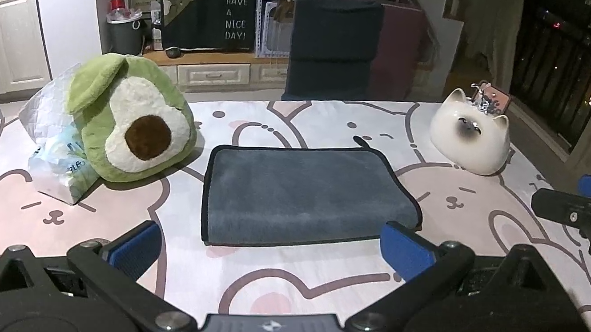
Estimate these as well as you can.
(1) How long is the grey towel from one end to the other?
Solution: 299mm
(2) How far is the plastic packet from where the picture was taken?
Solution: 385mm
